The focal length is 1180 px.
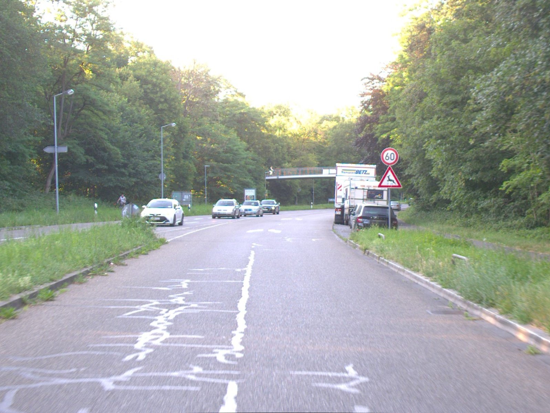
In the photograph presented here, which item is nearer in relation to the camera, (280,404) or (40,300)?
(280,404)

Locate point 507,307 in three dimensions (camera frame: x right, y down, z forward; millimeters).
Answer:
(2919, 1259, 14780)

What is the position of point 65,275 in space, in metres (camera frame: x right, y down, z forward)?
(-3.53, 1.15, 19.84)

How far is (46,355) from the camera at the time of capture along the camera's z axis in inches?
454

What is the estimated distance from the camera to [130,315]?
50.7 ft

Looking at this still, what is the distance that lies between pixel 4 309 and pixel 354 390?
21.5ft

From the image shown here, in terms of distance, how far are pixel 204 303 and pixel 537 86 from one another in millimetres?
6508

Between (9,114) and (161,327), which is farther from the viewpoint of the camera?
(9,114)

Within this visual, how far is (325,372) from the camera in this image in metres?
10.5

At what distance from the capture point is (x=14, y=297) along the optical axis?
51.7ft

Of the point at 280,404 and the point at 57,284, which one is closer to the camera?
the point at 280,404

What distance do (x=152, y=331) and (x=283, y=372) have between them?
3616 millimetres

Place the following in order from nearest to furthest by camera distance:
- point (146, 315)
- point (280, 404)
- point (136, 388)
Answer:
point (280, 404)
point (136, 388)
point (146, 315)

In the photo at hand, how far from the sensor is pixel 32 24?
69.0 m

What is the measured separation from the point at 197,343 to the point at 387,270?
13.2 meters

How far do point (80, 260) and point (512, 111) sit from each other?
8.64m

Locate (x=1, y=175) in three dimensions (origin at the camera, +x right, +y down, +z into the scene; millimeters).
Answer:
(-16940, -1921, 73036)

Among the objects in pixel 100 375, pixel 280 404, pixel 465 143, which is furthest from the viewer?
pixel 465 143

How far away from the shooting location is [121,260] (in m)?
25.9

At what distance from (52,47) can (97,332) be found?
57.9 meters

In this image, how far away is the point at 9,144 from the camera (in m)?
71.1

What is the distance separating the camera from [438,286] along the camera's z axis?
1970cm

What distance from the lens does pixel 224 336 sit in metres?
13.4
